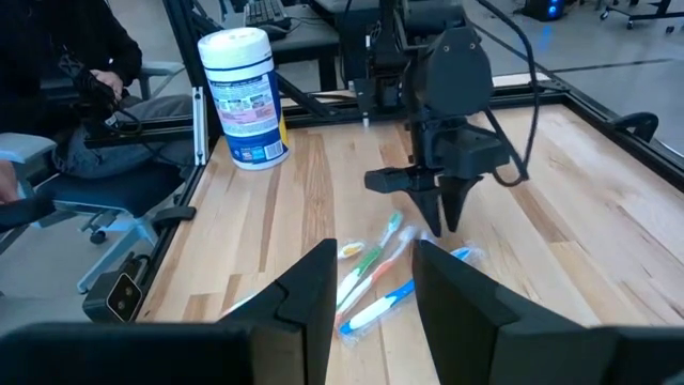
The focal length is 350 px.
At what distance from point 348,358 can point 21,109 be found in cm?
119.9

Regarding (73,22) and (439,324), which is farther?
(73,22)

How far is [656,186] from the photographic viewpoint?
0.502m

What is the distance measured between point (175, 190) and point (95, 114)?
2.205 feet

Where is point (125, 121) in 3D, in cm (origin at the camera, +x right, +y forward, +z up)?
(-46.6, 74.1, 15.6)

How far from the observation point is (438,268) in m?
0.082

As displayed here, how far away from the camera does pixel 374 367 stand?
0.331 metres

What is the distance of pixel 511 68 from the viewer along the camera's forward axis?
11.185 feet

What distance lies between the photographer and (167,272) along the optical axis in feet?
1.459

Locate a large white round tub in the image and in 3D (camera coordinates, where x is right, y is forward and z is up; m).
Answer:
[244,98], at (-0.151, 0.533, 0.146)

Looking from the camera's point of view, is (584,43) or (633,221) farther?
(584,43)

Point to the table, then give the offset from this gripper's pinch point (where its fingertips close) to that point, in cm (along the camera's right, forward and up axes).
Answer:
(246,235), offset (-14.6, 37.9, -4.0)

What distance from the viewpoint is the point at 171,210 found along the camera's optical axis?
1.739 ft

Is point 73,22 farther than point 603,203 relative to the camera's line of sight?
Yes

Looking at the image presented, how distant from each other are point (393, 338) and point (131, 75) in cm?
151.6

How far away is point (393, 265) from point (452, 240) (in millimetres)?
89

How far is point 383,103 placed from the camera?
72.2cm

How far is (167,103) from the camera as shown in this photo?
44.47 inches

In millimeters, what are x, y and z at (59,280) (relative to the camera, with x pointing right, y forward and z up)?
(-1295, 1572, -397)
